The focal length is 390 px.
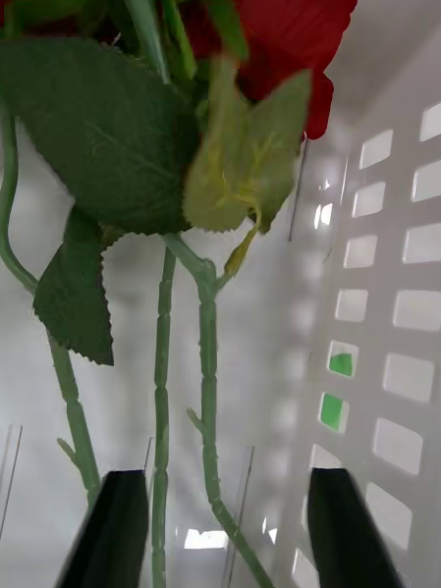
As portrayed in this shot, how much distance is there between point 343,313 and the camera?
0.617 ft

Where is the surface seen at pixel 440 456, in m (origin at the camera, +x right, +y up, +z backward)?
(0.073, -0.054, -0.127)

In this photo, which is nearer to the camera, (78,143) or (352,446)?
(78,143)

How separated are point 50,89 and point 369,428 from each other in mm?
161

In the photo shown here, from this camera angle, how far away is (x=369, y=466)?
0.155 metres

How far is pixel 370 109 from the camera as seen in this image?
0.639 ft

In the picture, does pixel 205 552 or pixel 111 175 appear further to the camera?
pixel 205 552

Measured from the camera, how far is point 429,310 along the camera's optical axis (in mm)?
142

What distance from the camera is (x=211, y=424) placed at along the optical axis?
190 millimetres

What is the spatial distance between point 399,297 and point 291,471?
0.348ft

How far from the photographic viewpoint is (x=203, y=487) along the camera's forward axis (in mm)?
187

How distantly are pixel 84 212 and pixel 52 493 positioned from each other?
0.131m

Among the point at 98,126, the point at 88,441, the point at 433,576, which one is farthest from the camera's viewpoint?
the point at 88,441

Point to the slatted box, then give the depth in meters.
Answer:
(401, 297), 0.156 meters

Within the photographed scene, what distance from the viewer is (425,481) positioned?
13.1 cm

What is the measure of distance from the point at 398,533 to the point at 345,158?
0.568ft

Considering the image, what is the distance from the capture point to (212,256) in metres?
0.188

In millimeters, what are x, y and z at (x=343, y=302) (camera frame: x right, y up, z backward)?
(60, -4, -189)
